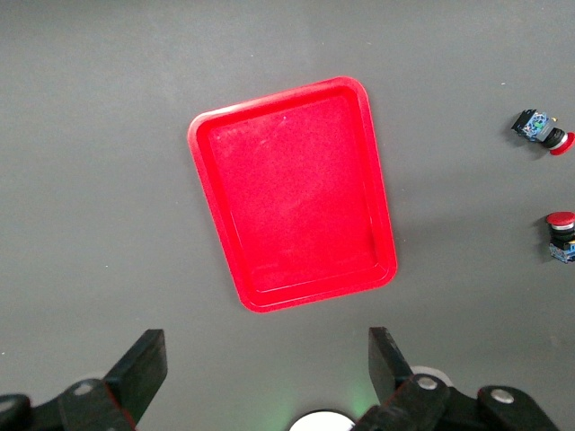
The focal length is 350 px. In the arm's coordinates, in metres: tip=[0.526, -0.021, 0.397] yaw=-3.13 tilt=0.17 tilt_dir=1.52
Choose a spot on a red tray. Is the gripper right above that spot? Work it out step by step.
Red tray: pixel (286, 159)
Going straight down, the gripper lands at: (286, 193)
Gap right in the picture ≈ 0.002 m
Gap up in the picture ≈ 0.054 m
Picture right, in the arm's axes = (cos(yaw), sin(yaw)) = (cos(-3.13), sin(-3.13)) = (-1.000, -0.012)
Picture up, in the arm's axes = (-sin(yaw), cos(yaw)) = (0.012, -1.000)
Move = gap right × picture right + gap up × picture up = 0.002 × (-1.000, -0.012) + 0.054 × (0.012, -1.000) = (-0.001, -0.054) m
New position = tip + move = (0.526, -0.021) + (-0.001, -0.054) = (0.525, -0.075) m
Distance to move = √((-0.001)² + (-0.054)²) = 0.054 m
Lined up (within 0.02 m)? 0.054 ≥ 0.02, so no
